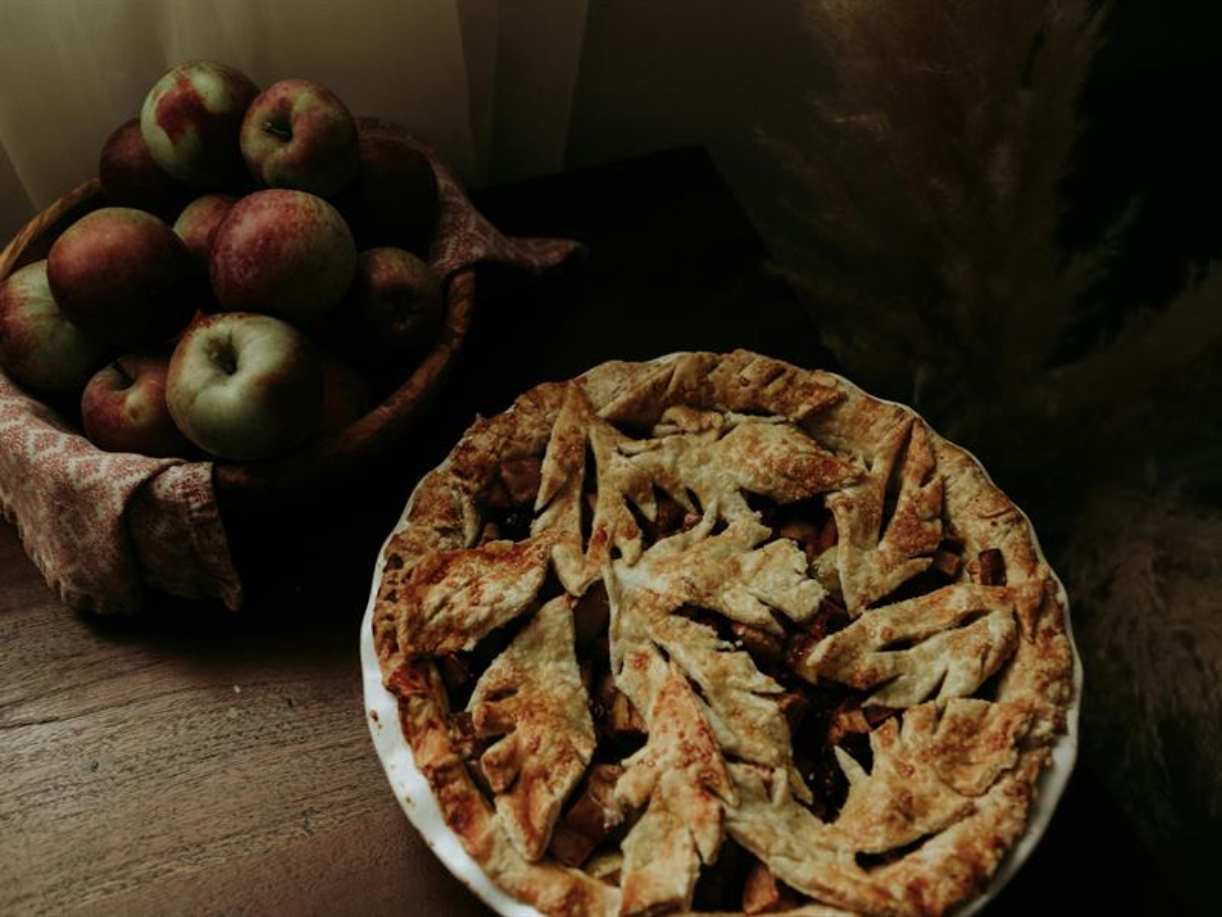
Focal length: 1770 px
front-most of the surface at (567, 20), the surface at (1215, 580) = the surface at (1215, 580)
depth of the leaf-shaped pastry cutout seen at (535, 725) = 738 mm
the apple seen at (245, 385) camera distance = 789 mm
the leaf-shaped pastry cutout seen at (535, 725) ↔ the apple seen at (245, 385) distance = 201 mm
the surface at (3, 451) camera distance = 816 mm
